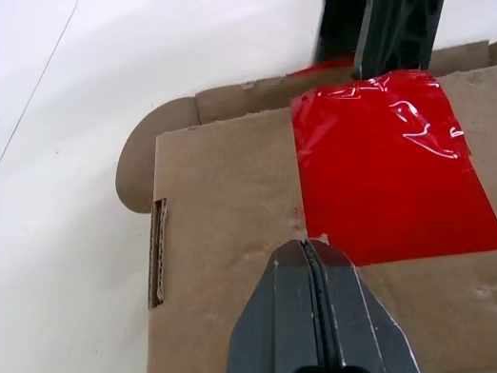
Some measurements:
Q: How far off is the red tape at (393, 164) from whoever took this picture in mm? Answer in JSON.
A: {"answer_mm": 108}
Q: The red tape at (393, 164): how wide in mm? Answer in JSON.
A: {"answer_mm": 50}
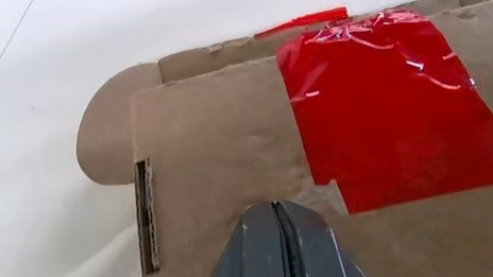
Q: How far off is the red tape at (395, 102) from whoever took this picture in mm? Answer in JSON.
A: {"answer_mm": 116}
